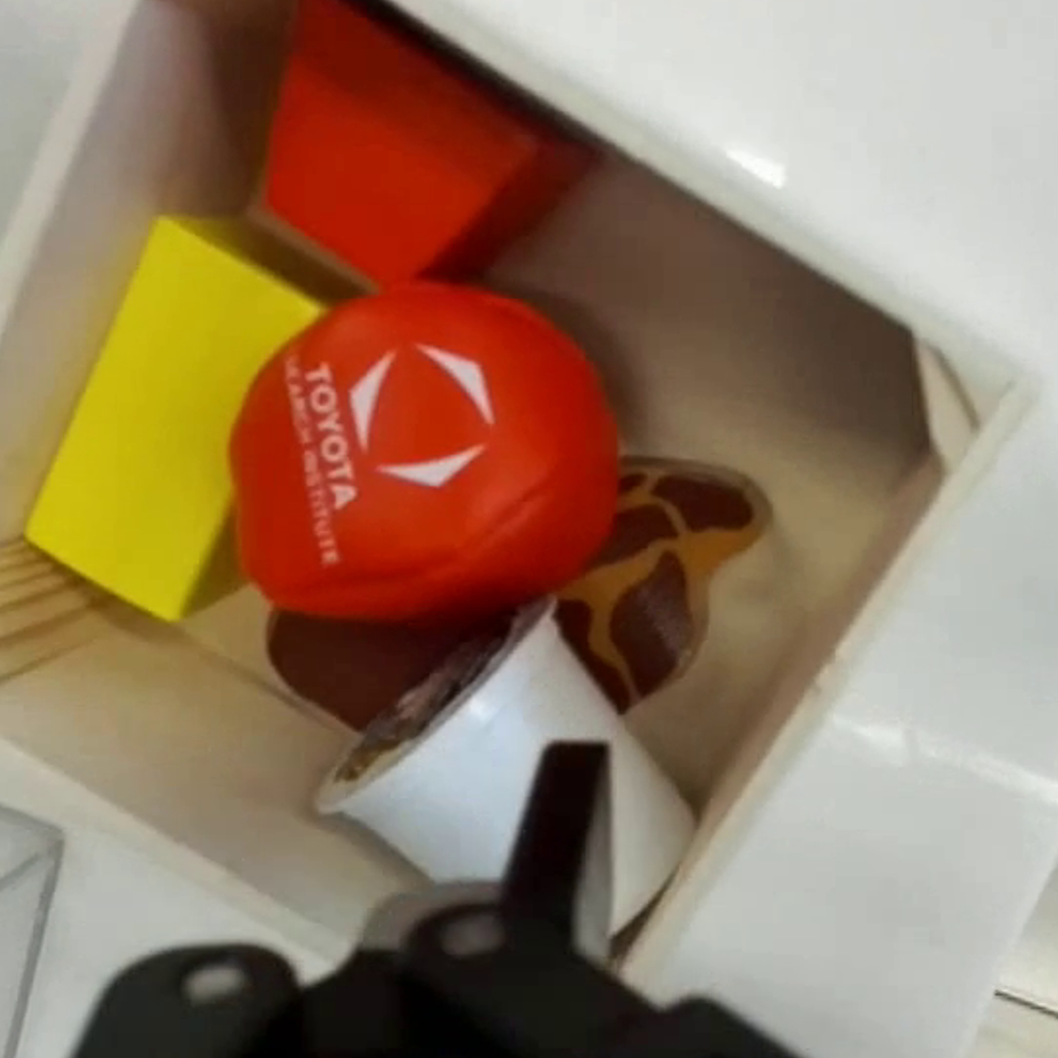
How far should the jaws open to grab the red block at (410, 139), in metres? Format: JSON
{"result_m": 0.044}
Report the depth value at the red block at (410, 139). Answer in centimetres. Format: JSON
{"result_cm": 23.4}
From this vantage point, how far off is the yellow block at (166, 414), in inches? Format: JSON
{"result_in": 9.7}
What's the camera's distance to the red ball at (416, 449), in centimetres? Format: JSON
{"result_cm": 21.9}
